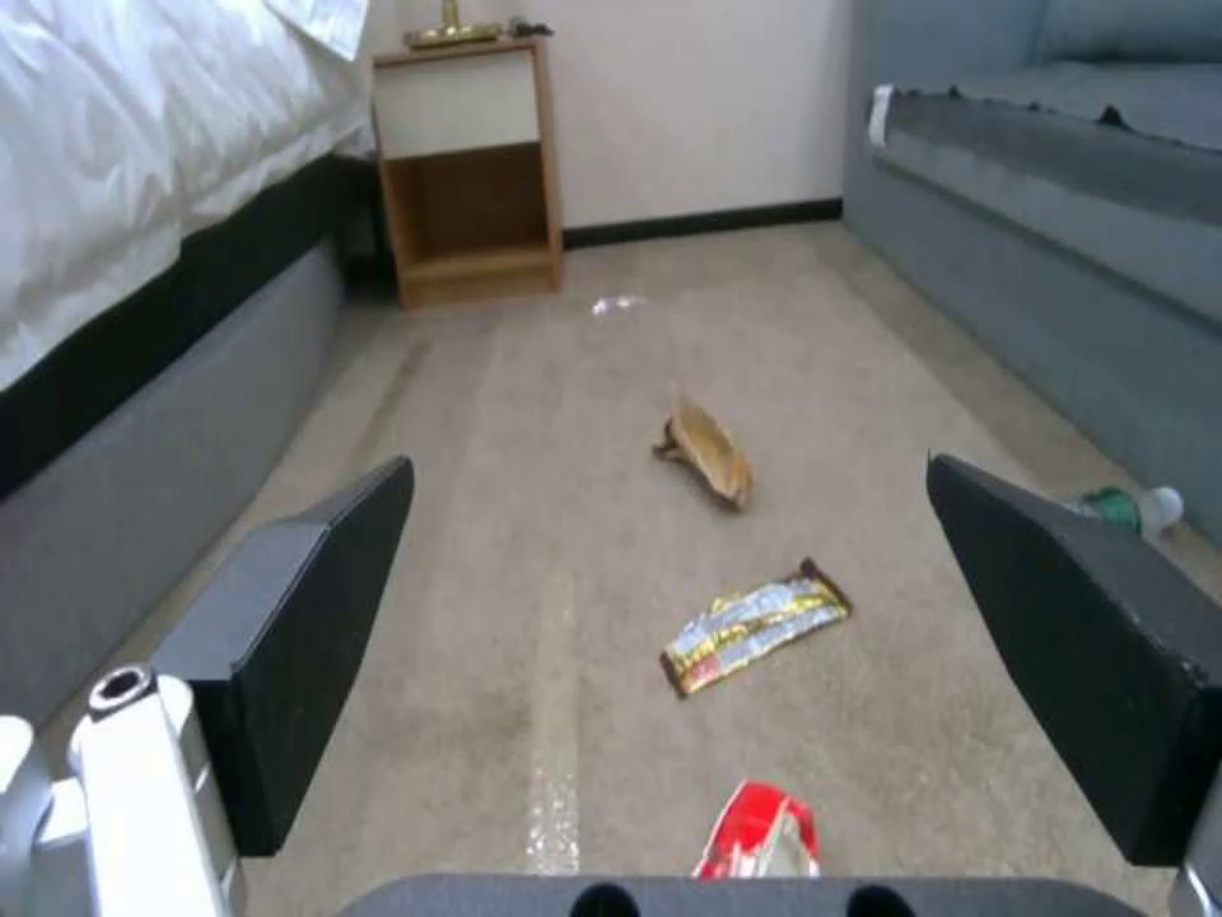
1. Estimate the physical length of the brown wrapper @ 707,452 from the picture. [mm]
151 mm
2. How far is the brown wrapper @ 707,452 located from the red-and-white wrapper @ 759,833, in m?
0.457 m
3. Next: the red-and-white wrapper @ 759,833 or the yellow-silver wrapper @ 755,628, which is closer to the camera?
the red-and-white wrapper
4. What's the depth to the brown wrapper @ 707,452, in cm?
85.4 cm
